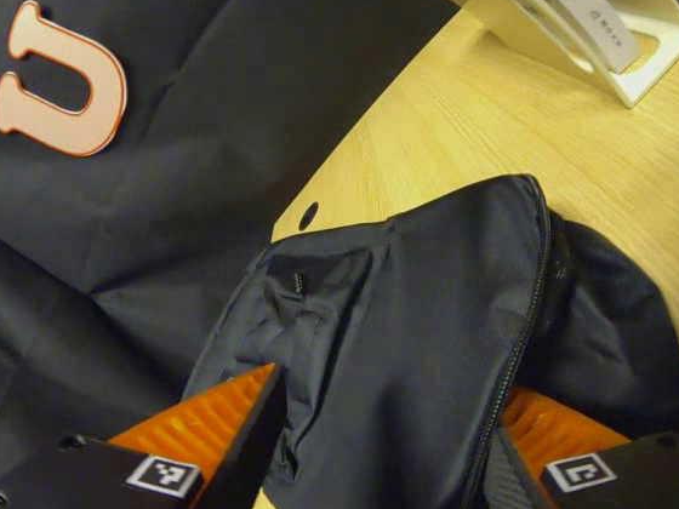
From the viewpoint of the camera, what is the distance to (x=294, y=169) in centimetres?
70.3

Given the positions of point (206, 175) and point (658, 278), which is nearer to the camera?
point (658, 278)

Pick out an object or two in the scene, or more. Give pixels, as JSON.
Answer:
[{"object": "black schoolbag", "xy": [423, 344]}]

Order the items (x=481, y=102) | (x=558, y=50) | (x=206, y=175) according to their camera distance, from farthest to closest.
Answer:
(x=206, y=175), (x=481, y=102), (x=558, y=50)

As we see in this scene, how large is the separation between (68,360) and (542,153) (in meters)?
1.002

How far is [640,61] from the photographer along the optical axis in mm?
181

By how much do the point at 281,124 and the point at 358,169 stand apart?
0.198 metres

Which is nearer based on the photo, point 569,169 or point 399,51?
point 569,169

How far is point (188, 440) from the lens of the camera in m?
0.094

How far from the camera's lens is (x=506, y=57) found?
1.081 ft

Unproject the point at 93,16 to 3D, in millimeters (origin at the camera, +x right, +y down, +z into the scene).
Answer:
(-396, -406, 403)

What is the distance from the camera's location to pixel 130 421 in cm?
77.4

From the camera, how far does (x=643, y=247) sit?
0.157m

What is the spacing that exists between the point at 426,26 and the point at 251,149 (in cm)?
39.0

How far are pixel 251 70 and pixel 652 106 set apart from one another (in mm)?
559

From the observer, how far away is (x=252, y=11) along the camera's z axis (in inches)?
18.29

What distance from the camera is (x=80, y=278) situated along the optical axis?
80.6 centimetres

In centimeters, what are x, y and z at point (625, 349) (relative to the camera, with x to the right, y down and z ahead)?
(12.0, 5.0, 12.8)
